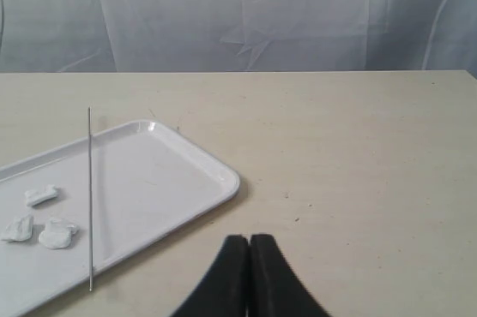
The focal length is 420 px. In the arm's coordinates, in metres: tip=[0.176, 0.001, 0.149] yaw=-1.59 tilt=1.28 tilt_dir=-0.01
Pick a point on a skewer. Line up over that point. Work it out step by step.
Skewer: at (90, 196)
Where the gripper would land: below the image
Error right in the image ≈ -0.156 m
Error up in the image ≈ 0.226 m
Image right, in the arm's axes = (cos(yaw), sin(yaw)) = (cos(-1.59), sin(-1.59)) = (-0.019, -1.000)
Image up, in the arm's axes = (-sin(yaw), cos(yaw)) = (1.000, -0.019)
Move = error right × image right + error up × image up = -0.156 × (-0.019, -1.000) + 0.226 × (1.000, -0.019) = (0.229, 0.152) m
New position = tip + move = (0.176, 0.001) + (0.229, 0.152) = (0.405, 0.153) m
Length of the move = √(0.229² + 0.152²) = 0.275 m
Lined up before moving (within 0.02 m)? 0.275 ≥ 0.02, so no
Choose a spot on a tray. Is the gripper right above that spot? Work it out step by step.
Tray: at (175, 170)
Where the gripper would land: below the image
Error right in the image ≈ -0.081 m
Error up in the image ≈ 0.268 m
Image right, in the arm's axes = (cos(yaw), sin(yaw)) = (cos(-1.59), sin(-1.59)) = (-0.019, -1.000)
Image up, in the arm's axes = (-sin(yaw), cos(yaw)) = (1.000, -0.019)
Move = error right × image right + error up × image up = -0.081 × (-0.019, -1.000) + 0.268 × (1.000, -0.019) = (0.270, 0.076) m
New position = tip + move = (0.176, 0.001) + (0.270, 0.076) = (0.446, 0.077) m
Length of the move = √(0.270² + 0.076²) = 0.280 m
Lined up (within 0.02 m)? 0.280 ≥ 0.02, so no
